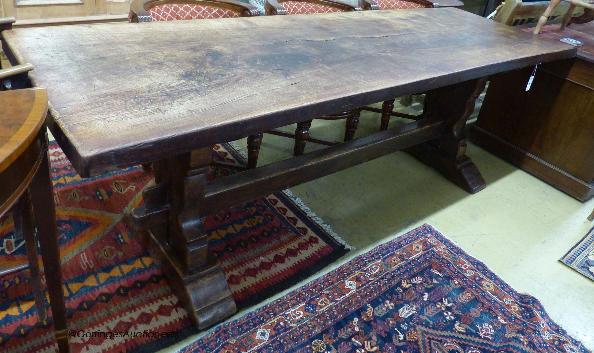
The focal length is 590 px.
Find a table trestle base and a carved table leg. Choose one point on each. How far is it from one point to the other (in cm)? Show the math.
Table trestle base: pixel (211, 197), depth ≈ 245.7 cm
Carved table leg: pixel (183, 237), depth ≈ 236.9 cm
Offset across the image ≈ 18.5 cm
Depth offset = 245.7 - 236.9 = 8.8 cm
Total distance = √(offset across the image² + depth offset²) = √(18.5² + 8.8²) = 20.5 cm
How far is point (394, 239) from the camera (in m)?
2.893
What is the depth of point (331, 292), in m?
2.563
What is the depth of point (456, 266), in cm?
277.8
